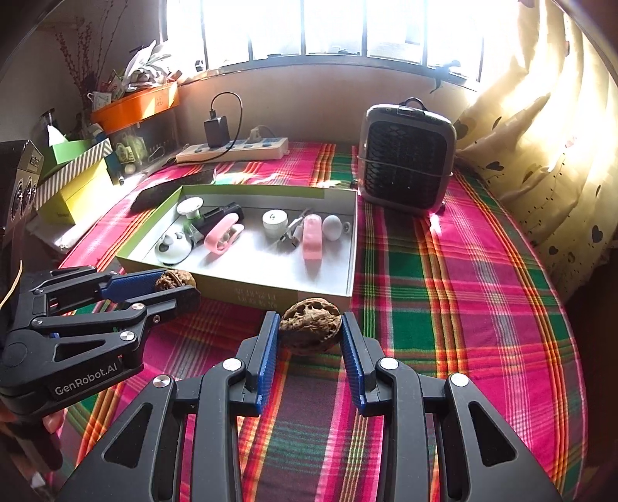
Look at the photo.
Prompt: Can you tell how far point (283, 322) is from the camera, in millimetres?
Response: Estimated at 110 millimetres.

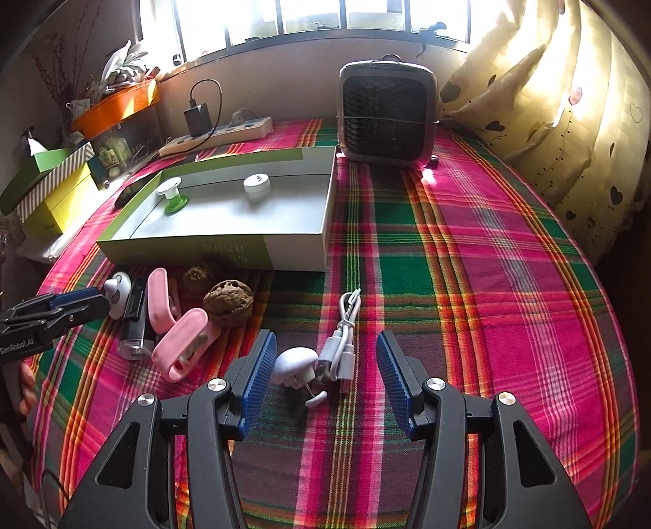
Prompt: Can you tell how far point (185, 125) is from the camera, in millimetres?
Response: Estimated at 531 millimetres.

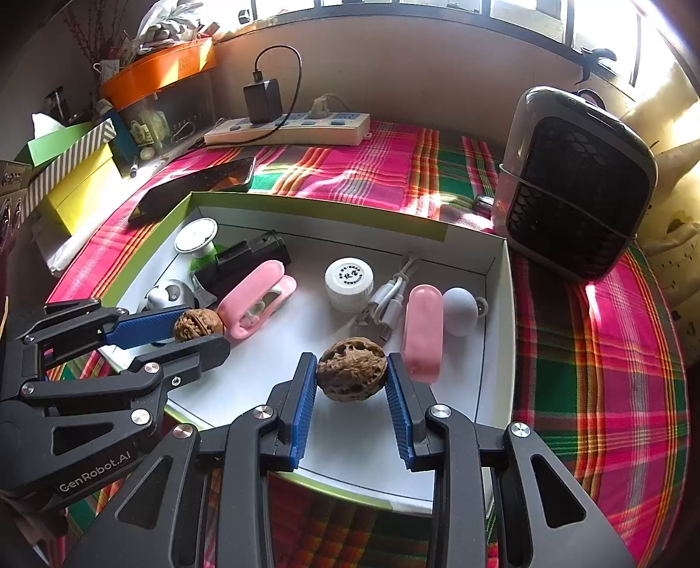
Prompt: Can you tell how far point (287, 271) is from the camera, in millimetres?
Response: Estimated at 175 millimetres.

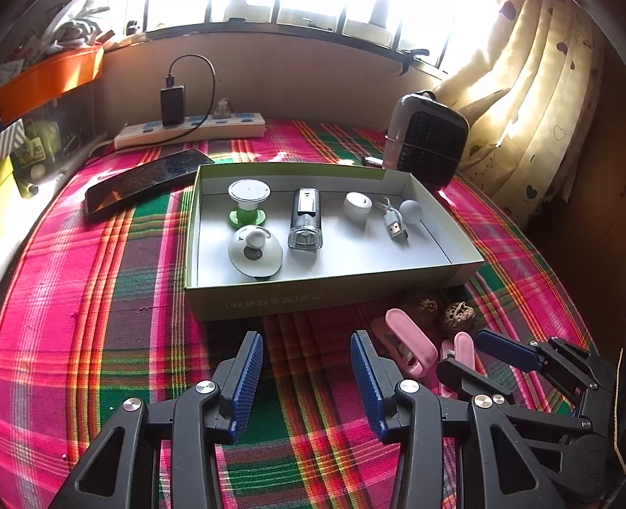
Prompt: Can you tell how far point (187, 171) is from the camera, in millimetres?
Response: Estimated at 251 millimetres.

